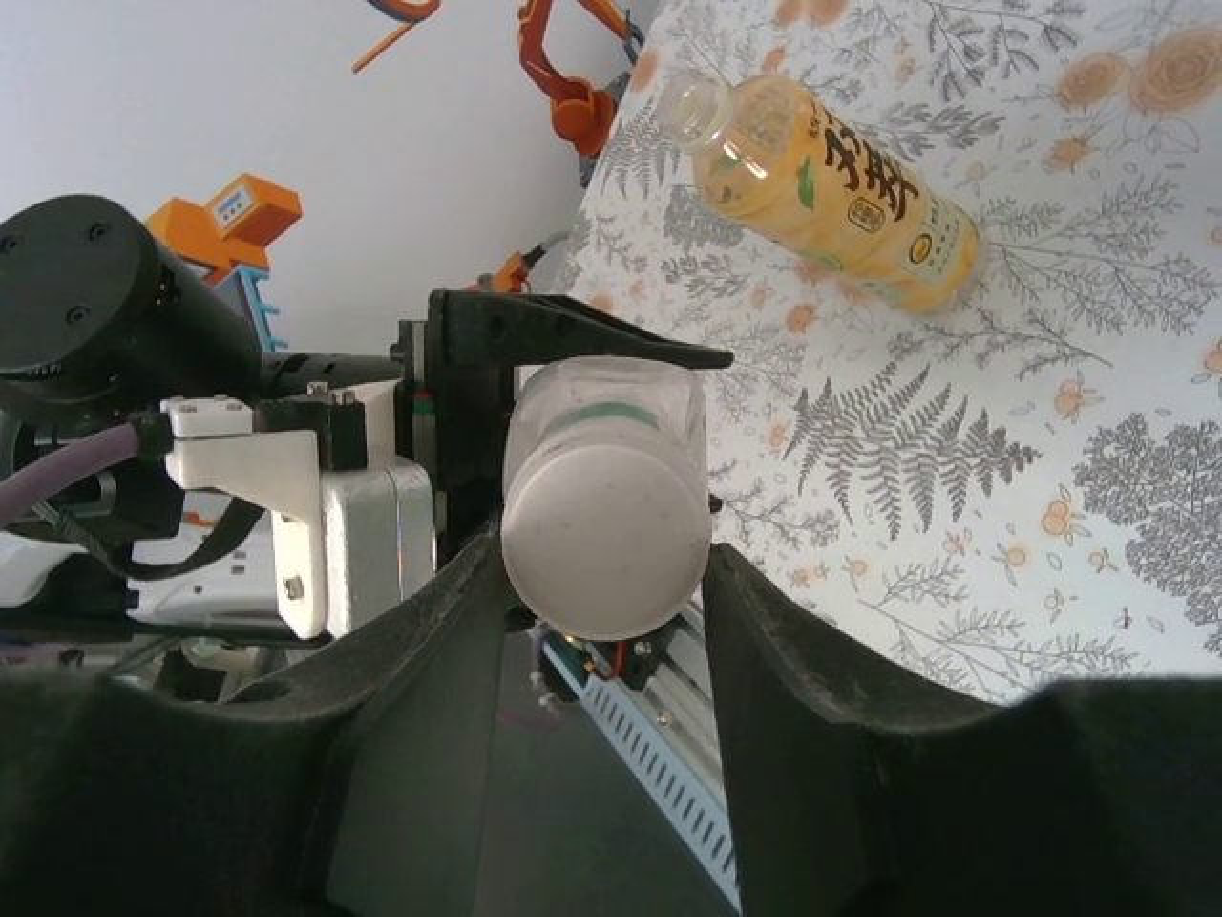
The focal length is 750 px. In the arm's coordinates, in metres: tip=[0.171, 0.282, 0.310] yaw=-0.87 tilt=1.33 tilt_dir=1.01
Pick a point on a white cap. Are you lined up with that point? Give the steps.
White cap: pixel (608, 524)
Where the gripper would land if lowered straight down: (605, 552)
Offset right in the image ≈ 0.013 m
Offset up in the image ≈ 0.002 m
Image right, in the arm's axes = (cos(yaw), sin(yaw)) = (cos(-0.87), sin(-0.87)) = (0.645, -0.764)
Image up, in the arm's axes = (-sin(yaw), cos(yaw)) = (0.764, 0.645)
Move = offset right × image right + offset up × image up = 0.013 × (0.645, -0.764) + 0.002 × (0.764, 0.645) = (0.010, -0.009) m
Target = tip + move = (0.171, 0.282) + (0.010, -0.009) = (0.181, 0.273) m
Distance to move = √(0.010² + (-0.009)²) = 0.013 m
Lined up (within 0.02 m)? 0.013 < 0.02, so yes
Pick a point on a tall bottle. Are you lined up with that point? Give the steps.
Tall bottle: pixel (783, 167)
Where the gripper would land if lowered straight down: (605, 552)
Offset right in the image ≈ -0.042 m (measured in the arm's xy plane; from this camera angle, the point appears right of the landing spot)
Offset up in the image ≈ 0.185 m
Image right, in the arm's axes = (cos(yaw), sin(yaw)) = (cos(-0.87), sin(-0.87)) = (0.645, -0.764)
Image up, in the arm's axes = (-sin(yaw), cos(yaw)) = (0.764, 0.645)
Move = offset right × image right + offset up × image up = -0.042 × (0.645, -0.764) + 0.185 × (0.764, 0.645) = (0.114, 0.151) m
Target = tip + move = (0.171, 0.282) + (0.114, 0.151) = (0.285, 0.433) m
Distance to move = √(0.114² + 0.151²) = 0.189 m
Lined up (within 0.02 m)? 0.189 ≥ 0.02, so no
